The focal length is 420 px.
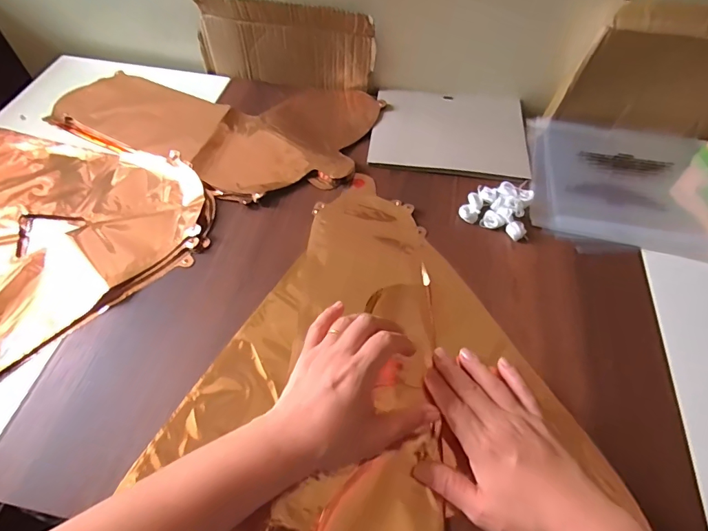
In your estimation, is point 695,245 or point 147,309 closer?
point 147,309

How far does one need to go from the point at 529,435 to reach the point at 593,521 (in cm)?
6.2

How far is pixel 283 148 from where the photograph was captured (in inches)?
21.41

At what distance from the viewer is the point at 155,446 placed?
1.132 feet

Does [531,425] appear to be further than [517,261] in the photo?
No

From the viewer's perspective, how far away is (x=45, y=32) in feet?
2.569

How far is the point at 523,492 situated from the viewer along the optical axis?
0.941 feet

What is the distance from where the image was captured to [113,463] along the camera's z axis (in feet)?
1.106

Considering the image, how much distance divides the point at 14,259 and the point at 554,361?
0.555 m

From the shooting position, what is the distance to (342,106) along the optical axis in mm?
633

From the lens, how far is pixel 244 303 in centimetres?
42.1

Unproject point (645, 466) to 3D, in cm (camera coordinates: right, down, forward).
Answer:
(24.1, 16.6, 35.2)

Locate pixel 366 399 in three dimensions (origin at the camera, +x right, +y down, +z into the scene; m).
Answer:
(0.009, 0.098, 0.310)

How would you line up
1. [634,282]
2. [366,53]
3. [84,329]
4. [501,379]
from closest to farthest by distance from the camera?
[501,379], [84,329], [634,282], [366,53]

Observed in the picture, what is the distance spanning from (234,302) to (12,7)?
75.9 cm

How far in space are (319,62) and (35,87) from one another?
1.422 ft

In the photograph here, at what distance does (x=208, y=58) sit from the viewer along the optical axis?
643 mm

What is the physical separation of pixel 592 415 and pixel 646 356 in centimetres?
8.4

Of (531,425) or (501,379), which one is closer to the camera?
(531,425)

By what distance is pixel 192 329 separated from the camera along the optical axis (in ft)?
1.335

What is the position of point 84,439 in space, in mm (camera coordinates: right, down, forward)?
(-221, 143, 346)

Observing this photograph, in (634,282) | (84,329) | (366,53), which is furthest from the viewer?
(366,53)

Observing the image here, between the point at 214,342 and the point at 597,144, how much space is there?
54.4 cm
